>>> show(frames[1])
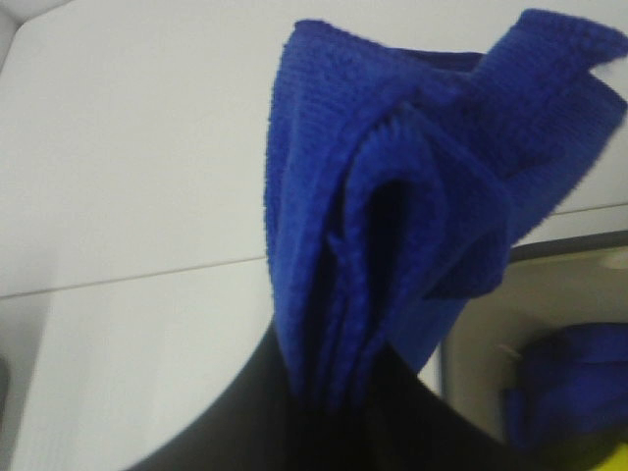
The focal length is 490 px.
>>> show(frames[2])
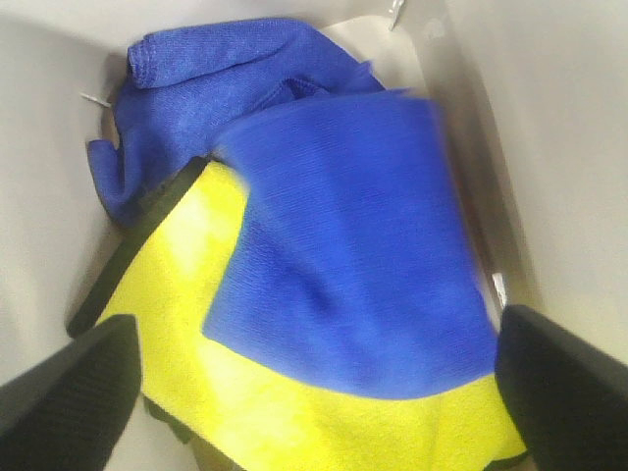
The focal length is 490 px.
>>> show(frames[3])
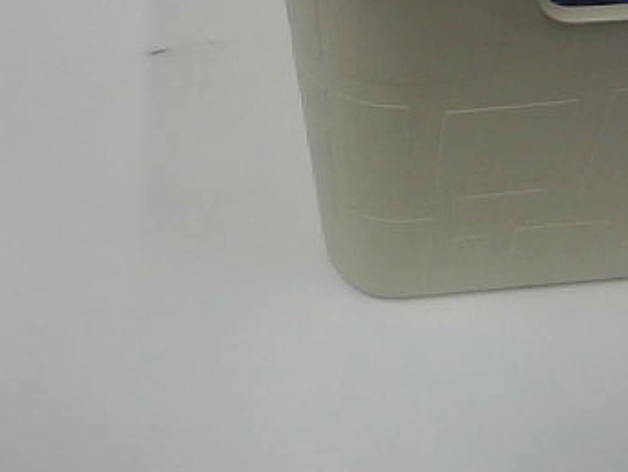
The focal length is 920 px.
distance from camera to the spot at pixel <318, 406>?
approx. 402 mm
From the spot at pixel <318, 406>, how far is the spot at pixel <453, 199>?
approx. 110 mm
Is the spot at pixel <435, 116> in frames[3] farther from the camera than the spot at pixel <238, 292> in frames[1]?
no
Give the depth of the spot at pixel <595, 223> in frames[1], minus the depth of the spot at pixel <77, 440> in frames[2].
347 mm
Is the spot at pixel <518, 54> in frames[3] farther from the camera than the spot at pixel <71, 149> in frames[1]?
no
